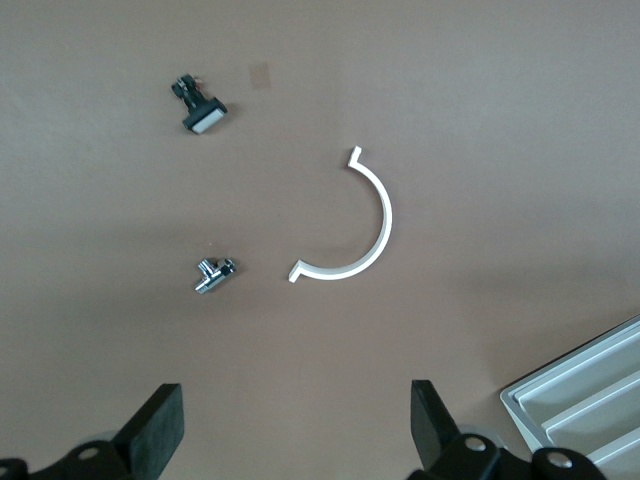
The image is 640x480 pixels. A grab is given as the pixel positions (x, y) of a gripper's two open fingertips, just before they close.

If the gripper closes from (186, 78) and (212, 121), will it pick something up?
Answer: No

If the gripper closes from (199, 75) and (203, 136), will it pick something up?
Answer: No

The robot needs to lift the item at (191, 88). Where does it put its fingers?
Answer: [[175, 119], [227, 93]]

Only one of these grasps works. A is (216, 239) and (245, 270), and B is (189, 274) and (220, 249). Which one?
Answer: B

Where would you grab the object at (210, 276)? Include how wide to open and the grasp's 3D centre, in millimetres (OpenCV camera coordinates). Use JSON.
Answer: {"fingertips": [[197, 254], [224, 286]], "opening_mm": 56, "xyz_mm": [-151, 35, 523]}

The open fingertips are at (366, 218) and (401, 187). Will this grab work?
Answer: Yes

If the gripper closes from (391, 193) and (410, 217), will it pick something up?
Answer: No

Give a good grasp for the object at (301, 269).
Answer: [[368, 238], [389, 248]]

